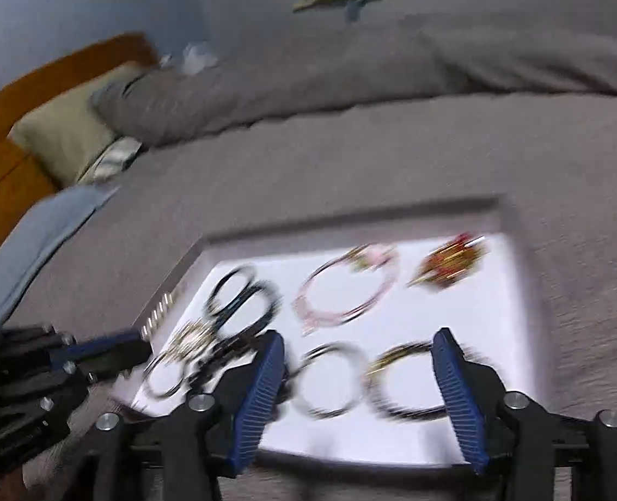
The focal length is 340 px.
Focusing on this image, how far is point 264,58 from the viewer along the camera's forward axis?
1.01 m

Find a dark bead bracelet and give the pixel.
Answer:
(408,383)

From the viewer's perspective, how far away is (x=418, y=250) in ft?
0.83

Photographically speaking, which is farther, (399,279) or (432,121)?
(432,121)

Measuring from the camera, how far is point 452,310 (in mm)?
199

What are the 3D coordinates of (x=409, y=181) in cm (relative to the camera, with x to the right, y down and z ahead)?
(11.0, -7.7, 35.3)

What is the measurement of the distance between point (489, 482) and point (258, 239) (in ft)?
0.89

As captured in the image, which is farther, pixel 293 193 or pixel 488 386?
pixel 293 193

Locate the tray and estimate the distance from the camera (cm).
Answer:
(514,280), 19.2 cm

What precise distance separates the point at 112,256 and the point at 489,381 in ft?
1.78

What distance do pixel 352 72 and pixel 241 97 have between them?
0.962ft

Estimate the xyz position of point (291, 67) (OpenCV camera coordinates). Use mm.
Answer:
(-54, -448, 741)

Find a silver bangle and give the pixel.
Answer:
(329, 380)

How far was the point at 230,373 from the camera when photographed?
97 mm

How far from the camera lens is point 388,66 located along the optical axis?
1.947ft

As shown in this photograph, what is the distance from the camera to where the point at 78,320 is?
1.206 feet

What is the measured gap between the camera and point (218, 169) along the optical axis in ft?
1.95

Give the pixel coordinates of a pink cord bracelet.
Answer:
(346, 288)

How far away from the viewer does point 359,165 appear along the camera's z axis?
16.76 inches

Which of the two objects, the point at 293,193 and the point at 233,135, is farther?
the point at 233,135

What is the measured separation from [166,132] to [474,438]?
1045mm
